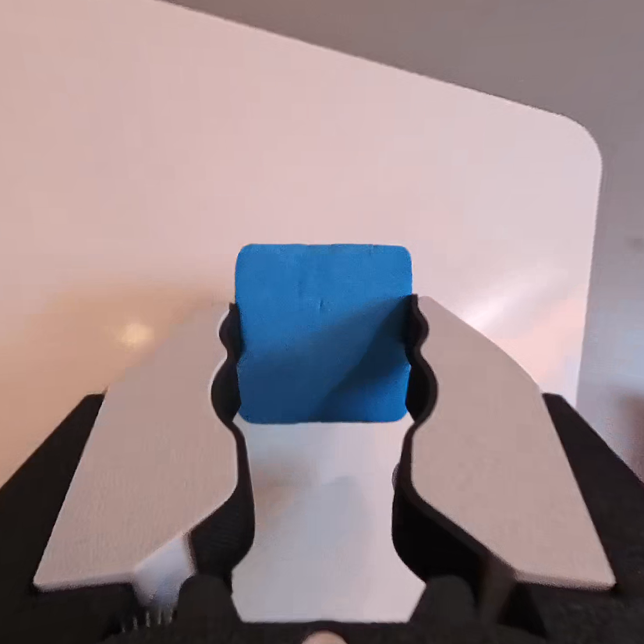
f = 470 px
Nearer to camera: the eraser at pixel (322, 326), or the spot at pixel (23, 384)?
the eraser at pixel (322, 326)

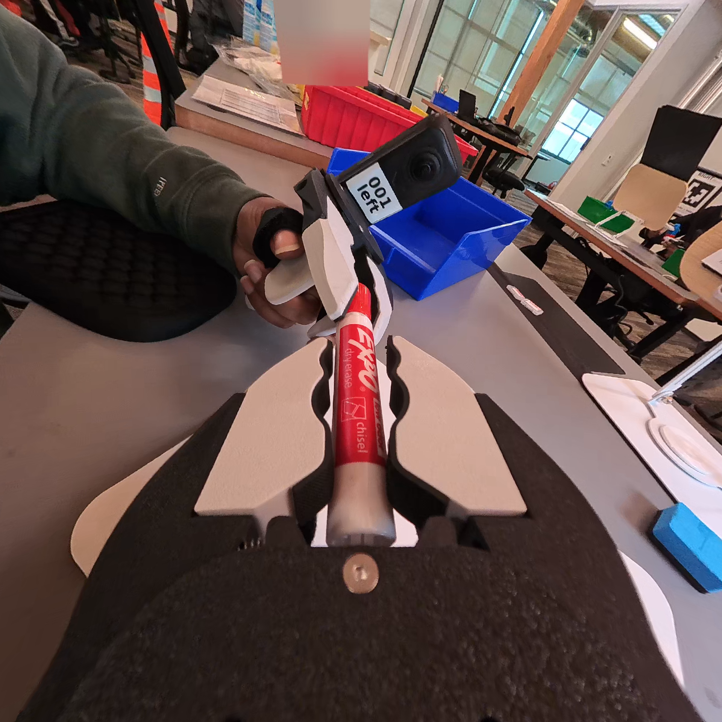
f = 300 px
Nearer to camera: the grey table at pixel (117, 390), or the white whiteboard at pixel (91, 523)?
the white whiteboard

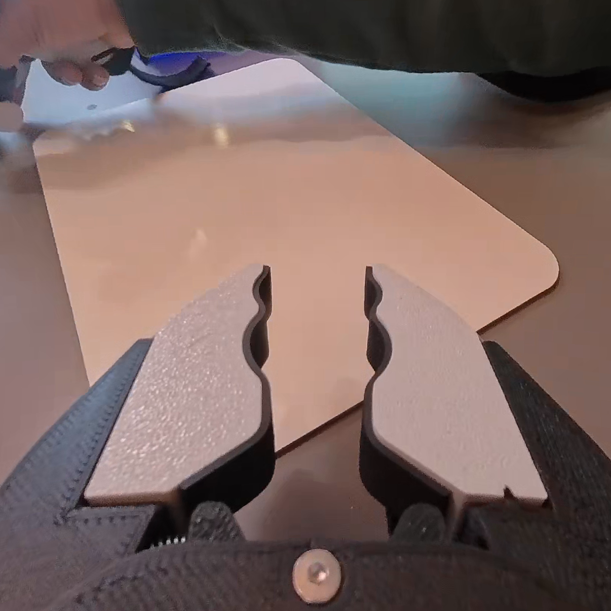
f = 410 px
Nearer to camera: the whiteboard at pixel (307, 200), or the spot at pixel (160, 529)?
the spot at pixel (160, 529)

